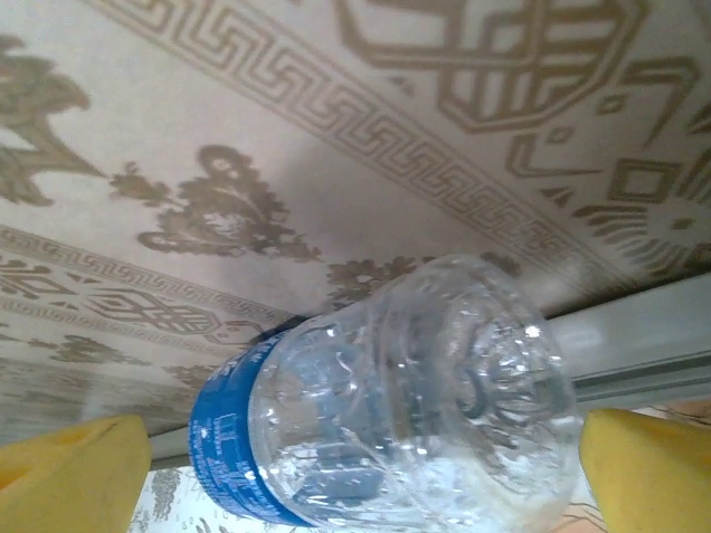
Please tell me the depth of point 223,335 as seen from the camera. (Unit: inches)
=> 6.9 in
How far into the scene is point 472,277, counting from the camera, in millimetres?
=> 109 mm
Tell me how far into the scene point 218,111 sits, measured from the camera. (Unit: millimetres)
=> 74 mm
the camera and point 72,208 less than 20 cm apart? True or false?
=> true
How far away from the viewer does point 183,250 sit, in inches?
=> 4.6 in
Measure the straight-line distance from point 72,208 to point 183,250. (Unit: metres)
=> 0.027 m
